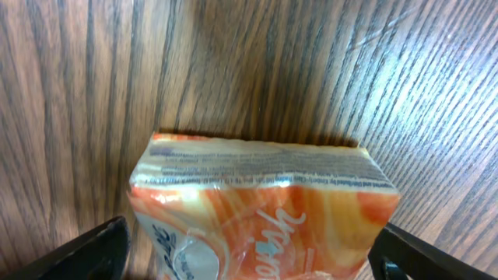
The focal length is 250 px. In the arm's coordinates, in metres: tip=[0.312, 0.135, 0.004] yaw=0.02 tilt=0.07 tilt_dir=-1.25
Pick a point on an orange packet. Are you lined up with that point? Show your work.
Orange packet: at (264, 210)
Where the gripper would land: (245, 207)
Gap right in the image ≈ 0.005 m
Gap up in the image ≈ 0.029 m
Image right, in the arm's axes = (cos(yaw), sin(yaw)) = (cos(0.02), sin(0.02)) = (1.000, 0.020)
Image up, in the arm's axes = (-sin(yaw), cos(yaw)) = (-0.020, 1.000)
Move = gap right × image right + gap up × image up = 0.005 × (1.000, 0.020) + 0.029 × (-0.020, 1.000) = (0.004, 0.029) m
Goal = tip + move = (0.312, 0.135) + (0.004, 0.029) = (0.316, 0.164) m
Length of the move = √(0.004² + 0.029²) = 0.029 m
Lined up (within 0.02 m)? 0.029 ≥ 0.02, so no
